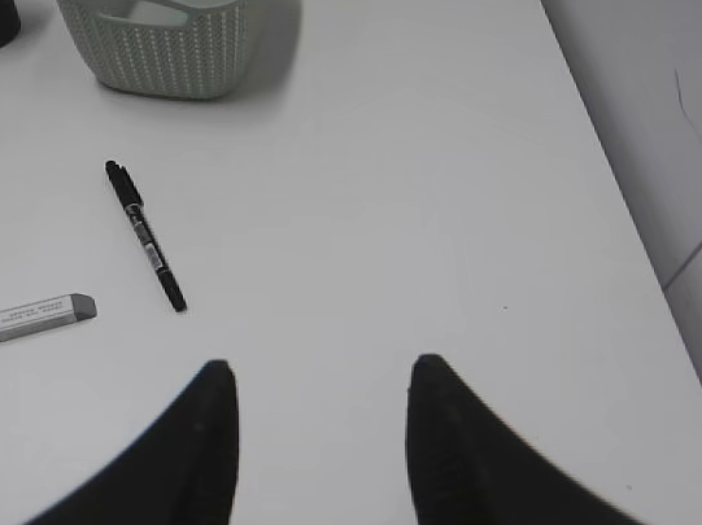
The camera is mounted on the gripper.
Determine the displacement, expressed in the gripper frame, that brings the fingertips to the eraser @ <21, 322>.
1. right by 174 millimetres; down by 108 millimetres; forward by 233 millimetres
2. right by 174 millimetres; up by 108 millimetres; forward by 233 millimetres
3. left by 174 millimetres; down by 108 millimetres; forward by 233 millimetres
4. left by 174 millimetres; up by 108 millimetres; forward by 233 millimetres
3.
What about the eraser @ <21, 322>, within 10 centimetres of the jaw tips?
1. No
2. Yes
1.
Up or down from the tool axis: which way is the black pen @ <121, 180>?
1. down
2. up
1.
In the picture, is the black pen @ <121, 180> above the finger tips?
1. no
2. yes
2.
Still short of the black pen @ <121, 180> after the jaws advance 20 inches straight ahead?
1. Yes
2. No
2.
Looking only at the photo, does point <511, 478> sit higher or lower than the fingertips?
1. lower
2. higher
1.
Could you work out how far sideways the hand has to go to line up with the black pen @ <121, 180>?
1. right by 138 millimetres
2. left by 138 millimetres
2.
